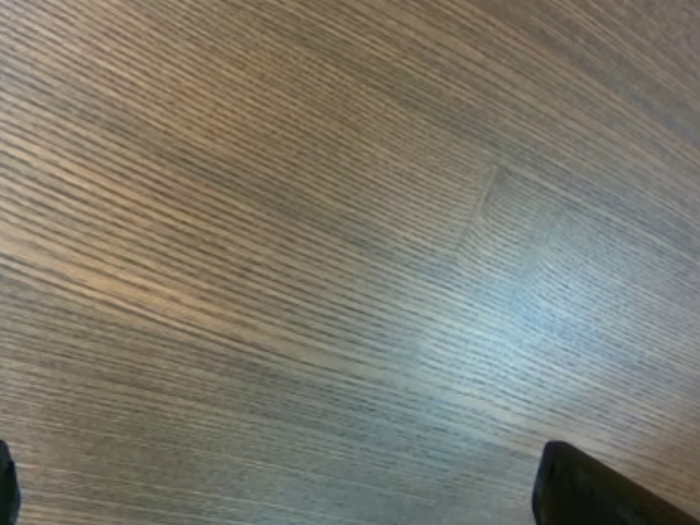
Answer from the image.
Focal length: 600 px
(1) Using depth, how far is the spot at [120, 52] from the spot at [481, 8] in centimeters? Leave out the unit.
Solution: 12.7
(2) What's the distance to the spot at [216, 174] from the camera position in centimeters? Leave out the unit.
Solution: 18.4
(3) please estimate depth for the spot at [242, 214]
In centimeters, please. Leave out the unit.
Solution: 19.1
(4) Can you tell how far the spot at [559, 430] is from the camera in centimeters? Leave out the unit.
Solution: 27.4
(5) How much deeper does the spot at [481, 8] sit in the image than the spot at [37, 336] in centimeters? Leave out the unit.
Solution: 4.9
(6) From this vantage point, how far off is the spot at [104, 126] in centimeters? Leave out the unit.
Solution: 16.7
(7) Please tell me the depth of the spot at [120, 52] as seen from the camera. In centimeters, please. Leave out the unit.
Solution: 16.5
